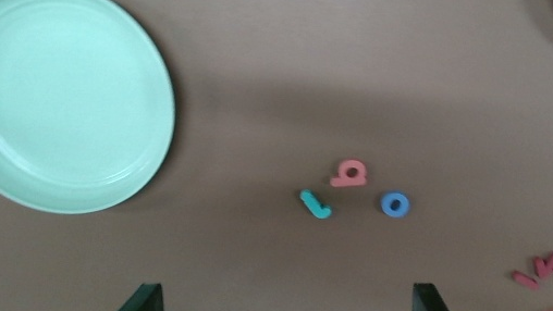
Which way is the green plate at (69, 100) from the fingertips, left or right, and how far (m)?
0.207 m to the left
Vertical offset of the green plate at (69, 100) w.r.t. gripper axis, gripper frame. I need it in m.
0.073 m up
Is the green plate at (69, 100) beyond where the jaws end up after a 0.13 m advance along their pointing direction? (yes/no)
yes
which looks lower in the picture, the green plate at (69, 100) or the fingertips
the fingertips
